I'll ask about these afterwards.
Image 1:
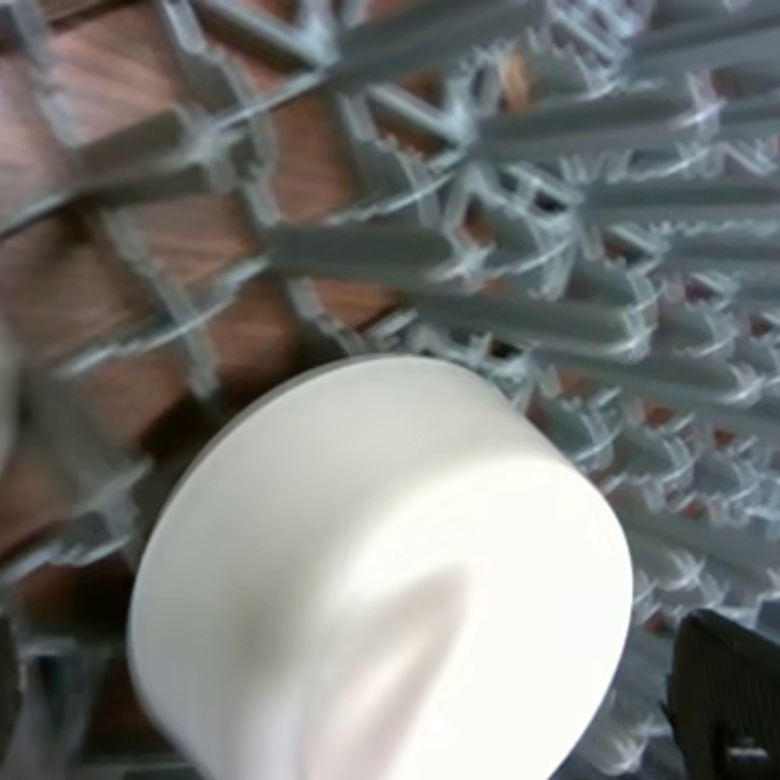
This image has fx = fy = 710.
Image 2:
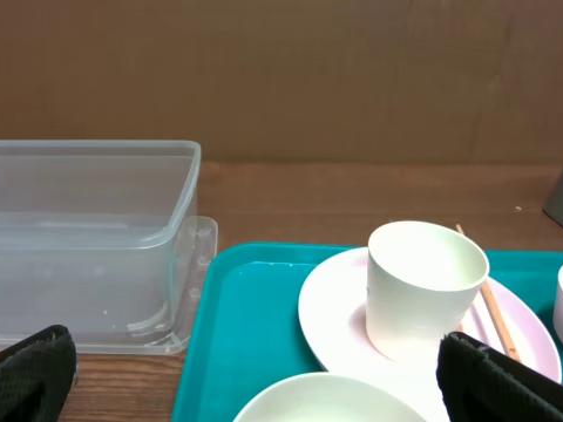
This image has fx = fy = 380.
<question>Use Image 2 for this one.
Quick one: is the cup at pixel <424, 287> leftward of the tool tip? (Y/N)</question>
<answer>N.</answer>
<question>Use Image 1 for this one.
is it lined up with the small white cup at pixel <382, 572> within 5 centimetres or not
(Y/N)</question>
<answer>Y.</answer>
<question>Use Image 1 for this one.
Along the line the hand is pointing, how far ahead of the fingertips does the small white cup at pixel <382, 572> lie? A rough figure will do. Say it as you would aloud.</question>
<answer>Four centimetres.</answer>
